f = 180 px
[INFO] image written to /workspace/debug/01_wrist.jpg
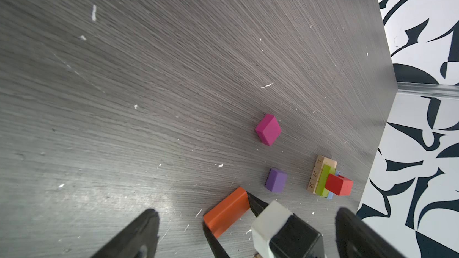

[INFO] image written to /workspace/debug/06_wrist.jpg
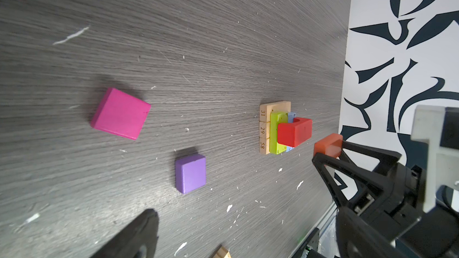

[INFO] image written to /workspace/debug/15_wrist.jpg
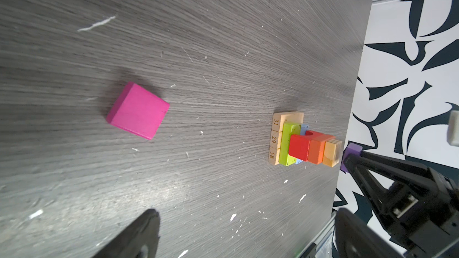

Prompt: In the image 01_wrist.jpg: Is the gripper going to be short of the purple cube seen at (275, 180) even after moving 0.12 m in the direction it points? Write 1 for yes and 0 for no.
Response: 1

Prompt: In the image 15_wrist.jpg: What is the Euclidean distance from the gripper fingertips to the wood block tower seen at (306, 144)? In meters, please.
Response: About 0.181 m

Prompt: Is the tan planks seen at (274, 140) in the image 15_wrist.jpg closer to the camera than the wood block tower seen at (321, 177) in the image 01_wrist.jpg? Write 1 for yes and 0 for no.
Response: 1

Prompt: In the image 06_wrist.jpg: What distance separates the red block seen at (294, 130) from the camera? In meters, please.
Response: About 0.260 m

